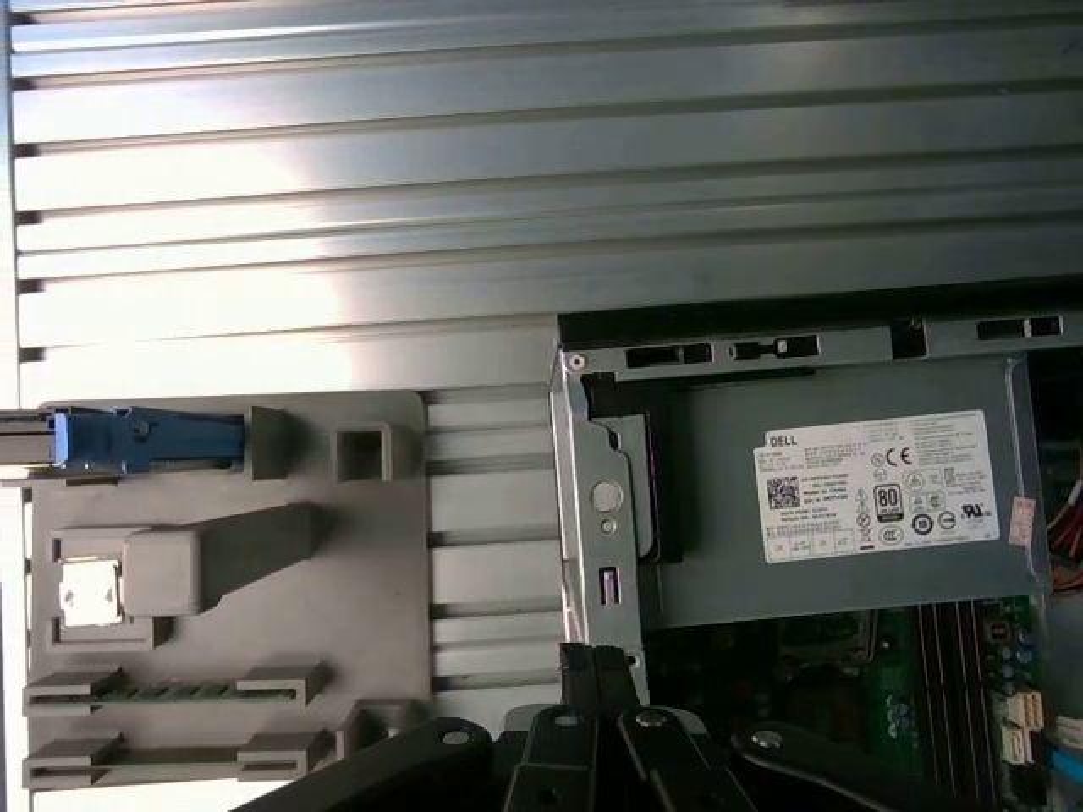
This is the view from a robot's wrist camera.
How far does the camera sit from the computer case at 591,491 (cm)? The depth is 20.2 centimeters.
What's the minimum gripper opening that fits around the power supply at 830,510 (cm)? 7.8 centimeters or so.
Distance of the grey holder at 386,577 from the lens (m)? The grey holder at 386,577 sits about 0.366 meters away.
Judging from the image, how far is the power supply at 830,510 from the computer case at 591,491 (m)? My estimate is 0.080 meters.
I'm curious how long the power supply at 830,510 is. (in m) around 0.120 meters
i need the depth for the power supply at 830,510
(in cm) Maybe 21.7 centimeters.
